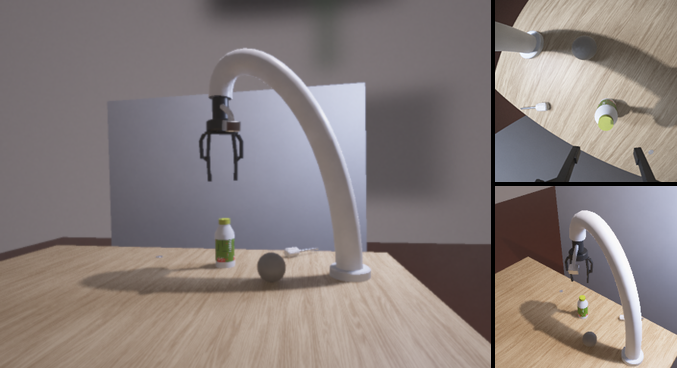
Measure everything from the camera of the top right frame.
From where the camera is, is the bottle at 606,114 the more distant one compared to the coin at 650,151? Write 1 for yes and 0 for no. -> 0
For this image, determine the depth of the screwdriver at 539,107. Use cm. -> about 35.4 centimeters
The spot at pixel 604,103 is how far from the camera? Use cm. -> about 28.1 centimeters
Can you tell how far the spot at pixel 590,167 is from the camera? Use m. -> about 0.726 meters
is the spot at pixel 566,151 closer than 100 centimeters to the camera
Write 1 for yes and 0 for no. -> 1
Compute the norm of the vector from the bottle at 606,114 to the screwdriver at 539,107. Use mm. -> about 220 millimeters
